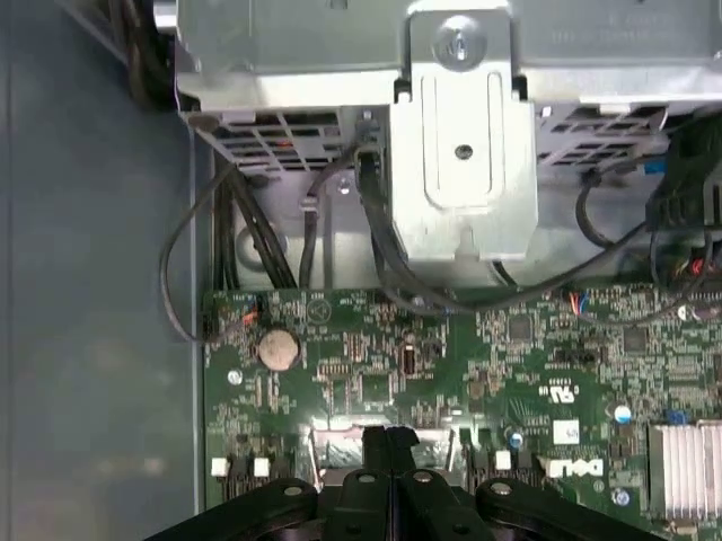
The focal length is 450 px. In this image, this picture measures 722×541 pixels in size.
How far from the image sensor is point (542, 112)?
15.8 centimetres

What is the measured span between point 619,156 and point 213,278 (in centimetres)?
21.7

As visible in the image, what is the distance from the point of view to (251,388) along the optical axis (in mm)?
230

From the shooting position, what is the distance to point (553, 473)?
0.672ft

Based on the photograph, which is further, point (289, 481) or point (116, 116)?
point (116, 116)

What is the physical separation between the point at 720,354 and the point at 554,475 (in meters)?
0.108

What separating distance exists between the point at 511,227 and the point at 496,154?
0.024 metres

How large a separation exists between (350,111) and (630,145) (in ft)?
0.441

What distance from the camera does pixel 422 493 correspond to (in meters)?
0.102

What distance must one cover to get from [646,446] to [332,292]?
178mm

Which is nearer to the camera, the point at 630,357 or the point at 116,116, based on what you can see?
the point at 116,116

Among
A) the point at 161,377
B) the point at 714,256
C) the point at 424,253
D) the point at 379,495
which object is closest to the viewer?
the point at 379,495

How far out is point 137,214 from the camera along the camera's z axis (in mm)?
174

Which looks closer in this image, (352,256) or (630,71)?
(630,71)

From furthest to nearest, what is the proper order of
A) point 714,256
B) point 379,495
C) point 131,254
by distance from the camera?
point 714,256 > point 131,254 > point 379,495

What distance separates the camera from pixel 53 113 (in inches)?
5.10

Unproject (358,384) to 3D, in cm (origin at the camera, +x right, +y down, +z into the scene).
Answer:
(0.0, 5.6, 22.9)

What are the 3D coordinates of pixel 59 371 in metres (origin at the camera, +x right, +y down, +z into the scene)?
(-0.087, 0.028, 0.129)

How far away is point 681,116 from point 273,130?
154 mm

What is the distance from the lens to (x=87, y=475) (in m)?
0.140

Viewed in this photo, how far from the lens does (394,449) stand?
136 mm

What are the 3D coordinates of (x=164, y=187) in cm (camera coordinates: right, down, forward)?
(-8.6, -3.9, 19.7)

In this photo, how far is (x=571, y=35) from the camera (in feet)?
0.487
